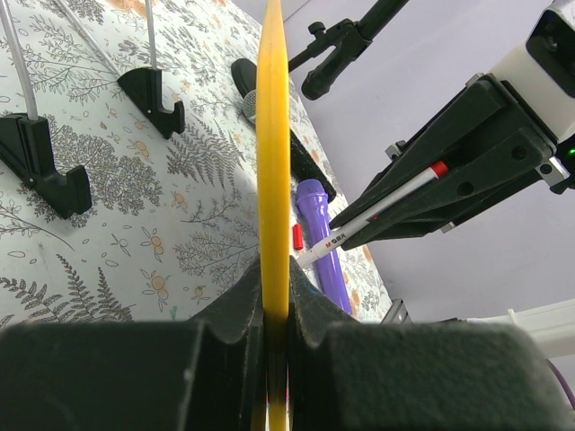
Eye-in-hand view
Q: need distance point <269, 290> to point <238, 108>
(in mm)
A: It comes to 490 millimetres.
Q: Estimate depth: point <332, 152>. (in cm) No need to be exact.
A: 86 centimetres from the camera.
